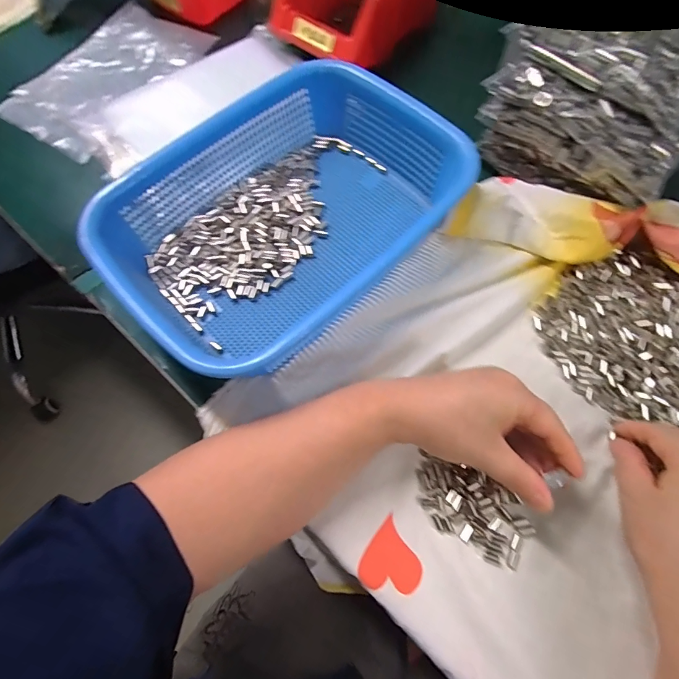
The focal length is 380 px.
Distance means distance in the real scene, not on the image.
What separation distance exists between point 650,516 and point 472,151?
287mm

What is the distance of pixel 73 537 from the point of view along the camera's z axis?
0.685 ft

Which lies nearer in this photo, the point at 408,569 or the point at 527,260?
the point at 408,569

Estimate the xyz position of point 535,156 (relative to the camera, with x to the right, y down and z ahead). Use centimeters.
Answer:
(18.3, -17.1, 35.5)

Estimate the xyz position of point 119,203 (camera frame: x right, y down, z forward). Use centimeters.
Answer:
(-17.6, -10.9, 30.5)

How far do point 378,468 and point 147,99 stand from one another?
451 millimetres

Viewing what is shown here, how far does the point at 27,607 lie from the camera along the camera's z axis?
0.176 meters

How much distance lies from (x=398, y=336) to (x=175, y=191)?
234 millimetres

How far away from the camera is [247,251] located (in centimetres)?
34.8

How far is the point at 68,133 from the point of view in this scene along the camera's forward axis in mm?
414

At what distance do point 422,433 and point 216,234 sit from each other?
0.259m

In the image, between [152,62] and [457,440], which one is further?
[152,62]

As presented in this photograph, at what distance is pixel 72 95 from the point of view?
438mm

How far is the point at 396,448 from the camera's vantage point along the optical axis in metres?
0.297

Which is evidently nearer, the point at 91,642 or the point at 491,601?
the point at 91,642

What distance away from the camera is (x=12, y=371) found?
1.042m

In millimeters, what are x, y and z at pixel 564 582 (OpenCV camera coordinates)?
(155, 167, 262)

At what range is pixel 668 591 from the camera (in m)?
0.218

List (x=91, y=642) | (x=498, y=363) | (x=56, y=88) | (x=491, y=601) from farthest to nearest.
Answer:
(x=56, y=88), (x=498, y=363), (x=491, y=601), (x=91, y=642)

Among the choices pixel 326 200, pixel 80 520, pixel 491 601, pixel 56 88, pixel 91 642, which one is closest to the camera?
pixel 91 642

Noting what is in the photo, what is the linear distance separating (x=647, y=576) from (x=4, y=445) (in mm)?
1439

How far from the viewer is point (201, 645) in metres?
0.369

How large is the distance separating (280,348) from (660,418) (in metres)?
0.296
